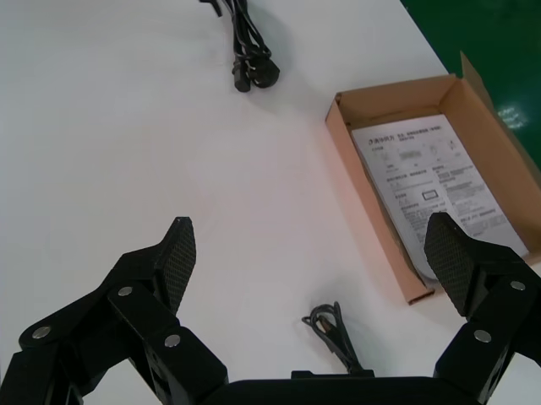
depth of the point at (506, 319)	3.2 inches
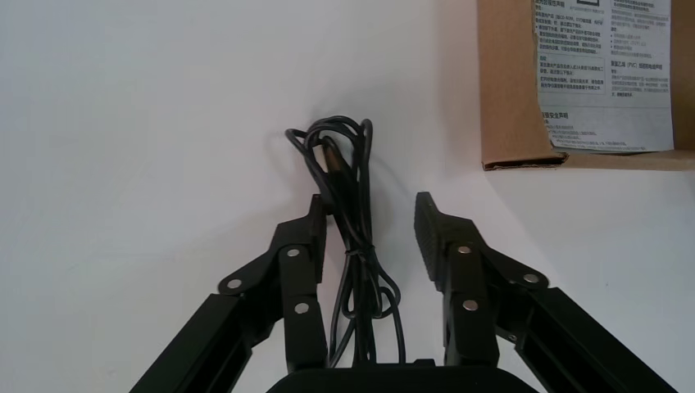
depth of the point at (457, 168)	8.2 inches
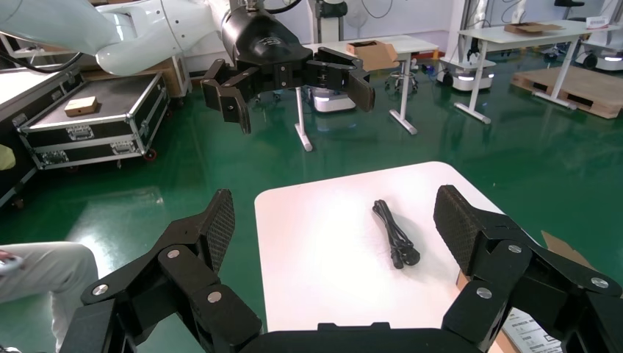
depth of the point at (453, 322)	2.8 inches
